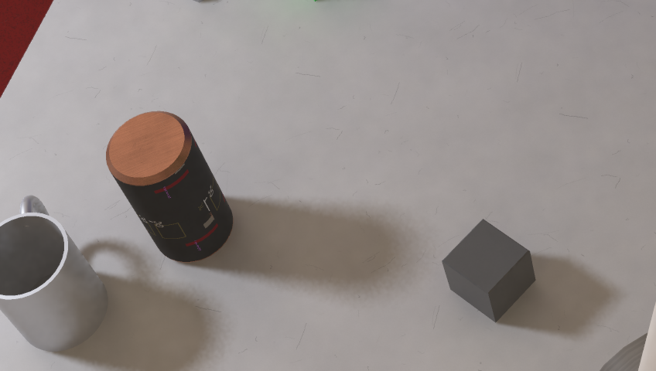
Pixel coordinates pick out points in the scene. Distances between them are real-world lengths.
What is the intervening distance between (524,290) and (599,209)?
0.09 m

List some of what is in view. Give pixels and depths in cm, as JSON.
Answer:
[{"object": "can", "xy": [169, 185], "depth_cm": 103.7}, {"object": "block", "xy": [489, 270], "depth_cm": 101.3}]

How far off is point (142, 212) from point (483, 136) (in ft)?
0.91

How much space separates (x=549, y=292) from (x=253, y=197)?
0.26 meters

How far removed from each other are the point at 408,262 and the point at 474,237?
73mm

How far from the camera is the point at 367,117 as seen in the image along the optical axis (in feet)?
3.83

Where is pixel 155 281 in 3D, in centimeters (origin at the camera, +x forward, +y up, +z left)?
(112.4, -7.6, 13.6)

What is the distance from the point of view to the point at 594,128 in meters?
1.11

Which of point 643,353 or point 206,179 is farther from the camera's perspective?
point 206,179

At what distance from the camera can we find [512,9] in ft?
3.92

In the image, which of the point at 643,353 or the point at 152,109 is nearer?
the point at 643,353

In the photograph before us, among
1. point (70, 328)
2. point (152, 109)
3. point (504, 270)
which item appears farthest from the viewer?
point (152, 109)

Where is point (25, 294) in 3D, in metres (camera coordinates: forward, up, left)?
(1.038, -0.079, 0.221)

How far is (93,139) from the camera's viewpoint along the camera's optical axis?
1.22 metres

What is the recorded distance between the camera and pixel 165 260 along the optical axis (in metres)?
1.13

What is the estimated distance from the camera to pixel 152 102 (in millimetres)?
1226

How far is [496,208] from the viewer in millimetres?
1093

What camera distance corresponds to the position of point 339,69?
3.939 ft
